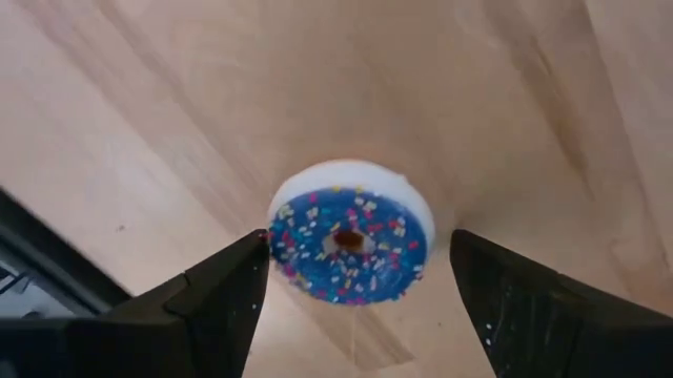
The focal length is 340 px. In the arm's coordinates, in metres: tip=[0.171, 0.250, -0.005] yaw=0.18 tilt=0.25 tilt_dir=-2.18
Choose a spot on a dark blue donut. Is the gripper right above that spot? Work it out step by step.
Dark blue donut: at (347, 277)
Where the gripper would land: (369, 246)
Gap right in the picture ≈ -0.005 m
Gap up in the picture ≈ -0.006 m
Picture right, in the arm's axes = (cos(yaw), sin(yaw)) = (cos(0.18), sin(0.18)) = (0.984, 0.179)
Picture up, in the arm's axes = (-sin(yaw), cos(yaw)) = (-0.179, 0.984)
Move = gap right · picture right + gap up · picture up = -0.005 · (0.984, 0.179) + (-0.006) · (-0.179, 0.984) = (-0.004, -0.007) m
Target = tip + move = (0.171, 0.250) + (-0.004, -0.007) = (0.167, 0.243) m
Length of the move = √((-0.004)² + (-0.007)²) = 0.008 m
Lined up (within 0.02 m)? 0.008 < 0.02, so yes
